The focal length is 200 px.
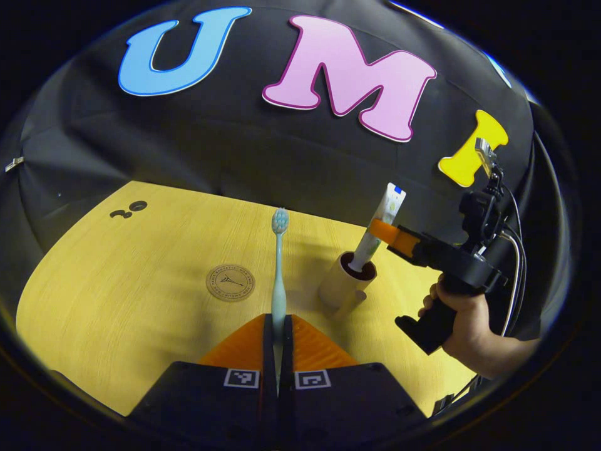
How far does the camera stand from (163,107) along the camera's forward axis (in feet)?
0.984

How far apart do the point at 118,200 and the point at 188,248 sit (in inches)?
12.93

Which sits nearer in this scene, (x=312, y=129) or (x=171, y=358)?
(x=171, y=358)

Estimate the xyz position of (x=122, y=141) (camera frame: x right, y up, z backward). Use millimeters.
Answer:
(-471, 267, -333)

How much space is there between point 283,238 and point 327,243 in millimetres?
120

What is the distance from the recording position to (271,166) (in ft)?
1.569

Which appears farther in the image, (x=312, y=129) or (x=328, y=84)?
(x=312, y=129)

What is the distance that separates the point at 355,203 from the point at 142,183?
69.8 cm

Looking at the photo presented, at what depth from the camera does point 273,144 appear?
1.400 ft

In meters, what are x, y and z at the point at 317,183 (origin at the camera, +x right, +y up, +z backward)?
(0.045, 0.127, -0.521)

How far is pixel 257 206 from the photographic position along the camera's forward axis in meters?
0.599

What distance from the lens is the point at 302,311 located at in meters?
0.336

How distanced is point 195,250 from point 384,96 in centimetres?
56.9

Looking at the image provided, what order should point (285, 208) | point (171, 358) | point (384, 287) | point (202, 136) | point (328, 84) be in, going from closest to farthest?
1. point (171, 358)
2. point (328, 84)
3. point (202, 136)
4. point (384, 287)
5. point (285, 208)

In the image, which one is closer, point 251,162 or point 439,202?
point 251,162

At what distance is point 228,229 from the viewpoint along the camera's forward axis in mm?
467

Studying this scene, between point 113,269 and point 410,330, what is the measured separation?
0.500 meters

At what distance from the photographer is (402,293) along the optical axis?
43.7cm

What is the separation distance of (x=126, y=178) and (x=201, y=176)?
27.8 centimetres

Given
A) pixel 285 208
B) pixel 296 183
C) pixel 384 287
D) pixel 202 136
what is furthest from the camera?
pixel 285 208

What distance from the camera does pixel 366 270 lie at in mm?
338

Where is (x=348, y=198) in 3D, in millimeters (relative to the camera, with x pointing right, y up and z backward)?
(138, 88, -558)

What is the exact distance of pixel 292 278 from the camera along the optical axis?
0.400m
